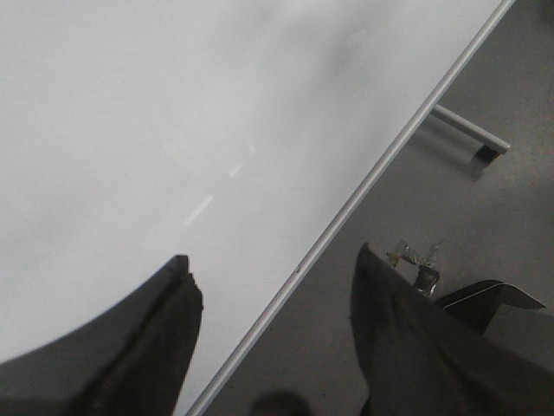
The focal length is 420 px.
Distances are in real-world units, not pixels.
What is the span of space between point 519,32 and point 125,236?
56.23 inches

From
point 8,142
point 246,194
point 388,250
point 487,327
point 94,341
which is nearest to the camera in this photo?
point 94,341

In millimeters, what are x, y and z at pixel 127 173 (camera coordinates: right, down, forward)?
(-105, -10, 297)

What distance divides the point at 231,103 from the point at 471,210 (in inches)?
39.16

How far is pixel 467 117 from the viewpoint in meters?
1.232

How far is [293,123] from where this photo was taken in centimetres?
37.8

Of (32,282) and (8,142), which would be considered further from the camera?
(32,282)

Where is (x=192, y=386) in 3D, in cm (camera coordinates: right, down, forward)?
(-7.8, 18.0, 39.2)

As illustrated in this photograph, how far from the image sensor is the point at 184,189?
12.95 inches

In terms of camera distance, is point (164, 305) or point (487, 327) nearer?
point (164, 305)

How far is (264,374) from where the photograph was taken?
104.3 centimetres

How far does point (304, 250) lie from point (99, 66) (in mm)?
261

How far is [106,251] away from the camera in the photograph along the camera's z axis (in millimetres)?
303

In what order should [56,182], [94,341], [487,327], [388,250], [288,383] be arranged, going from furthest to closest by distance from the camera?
[388,250]
[288,383]
[487,327]
[56,182]
[94,341]

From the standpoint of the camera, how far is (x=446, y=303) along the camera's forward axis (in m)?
0.995

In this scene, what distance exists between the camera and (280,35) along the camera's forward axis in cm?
34.2

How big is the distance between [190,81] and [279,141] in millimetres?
100

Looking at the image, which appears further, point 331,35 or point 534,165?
point 534,165

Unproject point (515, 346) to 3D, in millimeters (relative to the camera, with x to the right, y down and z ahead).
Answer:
(414, 274, 745)

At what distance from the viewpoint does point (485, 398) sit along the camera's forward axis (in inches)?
2.45

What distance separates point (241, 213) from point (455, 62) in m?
0.328

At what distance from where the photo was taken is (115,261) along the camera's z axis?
1.016 ft

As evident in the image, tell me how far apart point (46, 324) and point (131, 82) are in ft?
0.567
